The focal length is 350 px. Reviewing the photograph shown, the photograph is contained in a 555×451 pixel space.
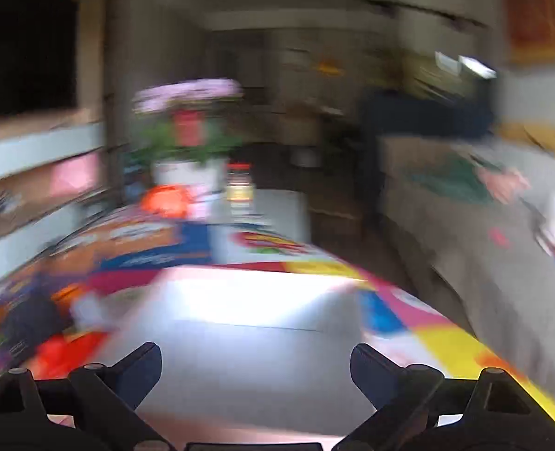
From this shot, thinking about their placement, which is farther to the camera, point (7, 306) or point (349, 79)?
point (349, 79)

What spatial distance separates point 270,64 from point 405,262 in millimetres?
4917

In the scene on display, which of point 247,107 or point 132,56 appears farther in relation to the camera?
point 247,107

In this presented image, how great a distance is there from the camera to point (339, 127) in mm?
4165

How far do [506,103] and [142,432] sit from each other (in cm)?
247.0

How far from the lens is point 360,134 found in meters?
2.169

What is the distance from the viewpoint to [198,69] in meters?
4.812

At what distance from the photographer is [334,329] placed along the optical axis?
13.51 inches

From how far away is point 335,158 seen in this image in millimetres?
4345

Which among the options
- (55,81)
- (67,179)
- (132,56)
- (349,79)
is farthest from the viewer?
(349,79)

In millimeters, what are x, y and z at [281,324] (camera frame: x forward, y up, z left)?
(352, -103, -5)

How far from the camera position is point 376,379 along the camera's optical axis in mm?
101

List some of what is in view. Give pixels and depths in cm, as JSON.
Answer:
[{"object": "white box", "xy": [249, 323], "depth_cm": 35.6}]

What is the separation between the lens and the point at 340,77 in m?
5.171

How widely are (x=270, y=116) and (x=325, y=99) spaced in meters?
1.347

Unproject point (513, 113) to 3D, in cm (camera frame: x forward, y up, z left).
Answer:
(172.0, 74.8, -148.1)

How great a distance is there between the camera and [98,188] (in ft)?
7.789

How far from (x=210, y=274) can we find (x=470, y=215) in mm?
1062
